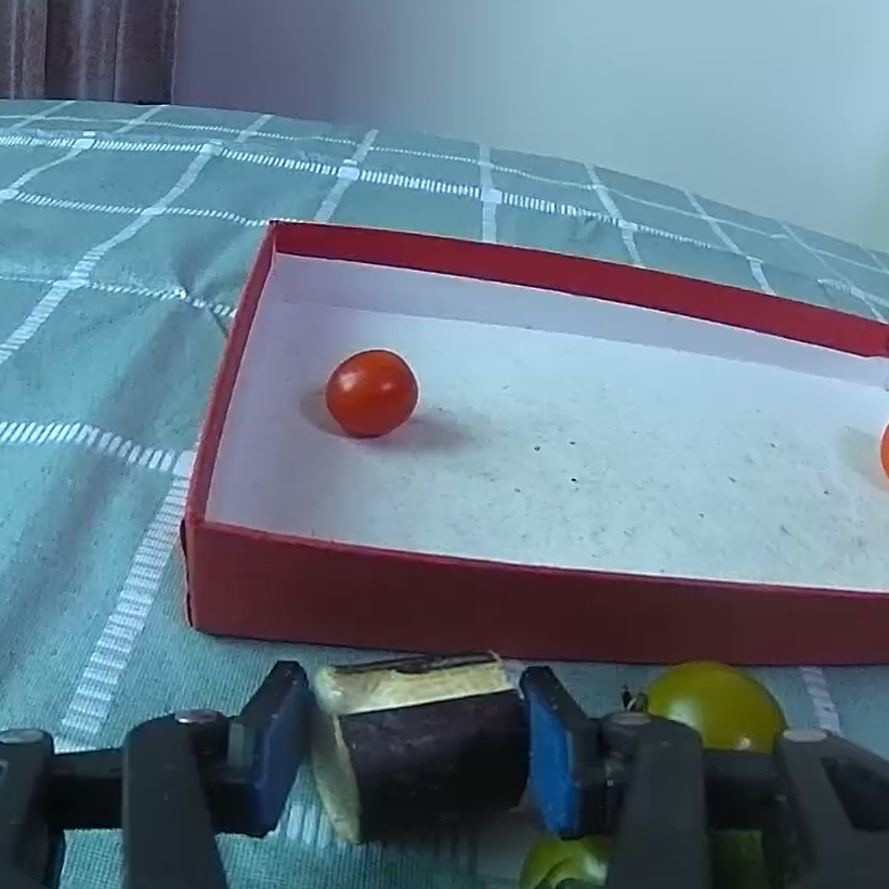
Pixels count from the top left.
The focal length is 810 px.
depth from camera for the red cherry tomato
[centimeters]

24.6

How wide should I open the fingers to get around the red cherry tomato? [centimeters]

2.8

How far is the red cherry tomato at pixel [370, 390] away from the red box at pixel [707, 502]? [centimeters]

11.9

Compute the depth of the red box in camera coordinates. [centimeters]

26.1

